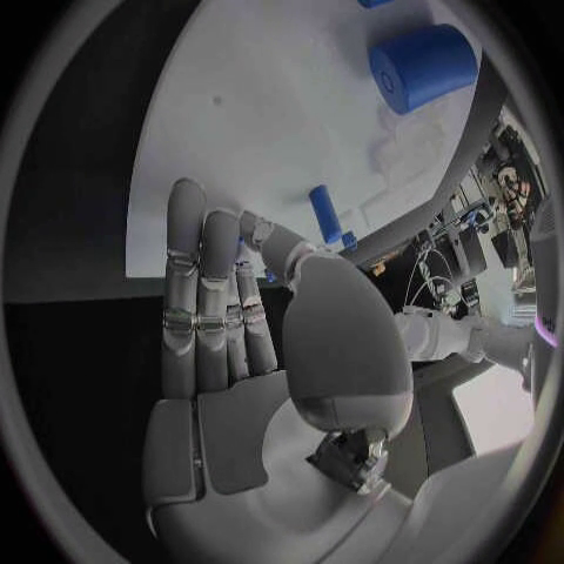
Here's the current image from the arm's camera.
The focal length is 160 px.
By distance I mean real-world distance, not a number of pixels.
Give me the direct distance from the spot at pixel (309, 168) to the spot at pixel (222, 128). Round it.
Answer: 8 cm
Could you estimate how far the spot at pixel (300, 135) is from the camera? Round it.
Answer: 9 cm
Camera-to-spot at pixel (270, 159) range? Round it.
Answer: 10 cm
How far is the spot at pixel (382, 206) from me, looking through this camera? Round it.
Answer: 20 cm
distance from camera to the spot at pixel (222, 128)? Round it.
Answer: 7 cm
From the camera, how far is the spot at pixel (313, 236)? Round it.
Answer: 24 cm
